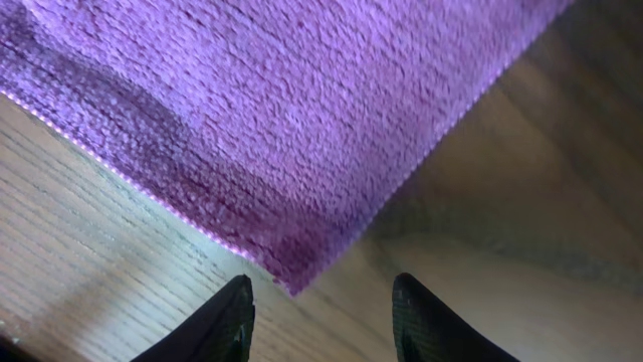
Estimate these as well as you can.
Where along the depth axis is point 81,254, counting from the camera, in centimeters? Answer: 13.1
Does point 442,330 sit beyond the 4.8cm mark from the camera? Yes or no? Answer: Yes.
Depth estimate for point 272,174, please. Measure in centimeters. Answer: 10.4
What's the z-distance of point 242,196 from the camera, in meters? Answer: 0.107
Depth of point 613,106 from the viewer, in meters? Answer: 0.089
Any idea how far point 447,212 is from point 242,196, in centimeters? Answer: 6.7
